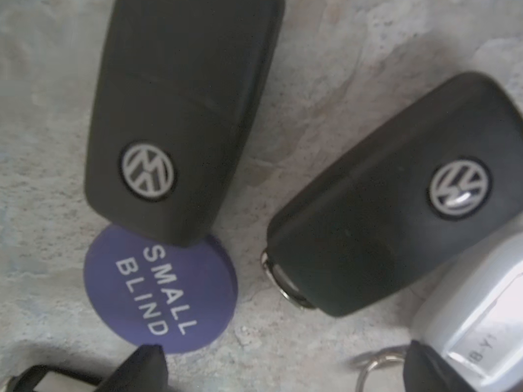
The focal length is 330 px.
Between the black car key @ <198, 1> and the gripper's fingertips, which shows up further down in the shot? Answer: In the shot, the gripper's fingertips appear further down.
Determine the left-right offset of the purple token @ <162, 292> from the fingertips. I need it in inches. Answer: Something like 1.4 inches left.
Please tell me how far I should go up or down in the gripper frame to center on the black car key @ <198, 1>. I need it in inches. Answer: I'd say 3.4 inches up.
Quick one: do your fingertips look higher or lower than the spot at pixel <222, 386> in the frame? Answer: In the frame, the fingertips appear higher than the spot at pixel <222, 386>.
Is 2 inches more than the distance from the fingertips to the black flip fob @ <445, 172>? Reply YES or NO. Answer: NO
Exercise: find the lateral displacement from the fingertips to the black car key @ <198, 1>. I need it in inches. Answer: It's 0.7 inches left.
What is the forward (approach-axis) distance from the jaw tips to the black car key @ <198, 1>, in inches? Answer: Estimated 0.3 inches.
